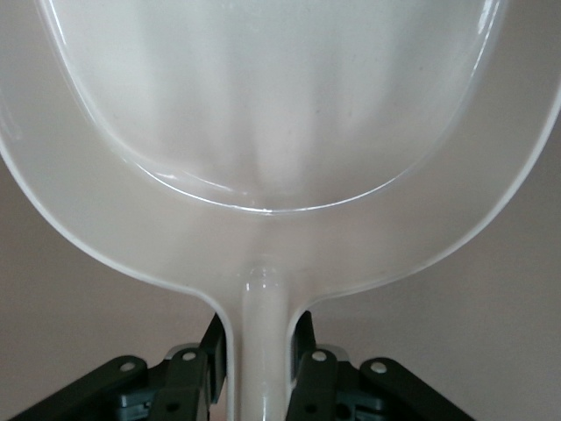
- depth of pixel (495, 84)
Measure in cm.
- 13.9 centimeters
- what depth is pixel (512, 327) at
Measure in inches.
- 9.5 inches
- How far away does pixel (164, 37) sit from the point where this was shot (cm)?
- 15.5 centimeters
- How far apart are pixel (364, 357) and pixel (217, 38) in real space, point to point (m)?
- 0.231 meters
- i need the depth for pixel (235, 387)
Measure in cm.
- 13.1 centimeters
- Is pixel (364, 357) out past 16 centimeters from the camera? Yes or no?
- yes
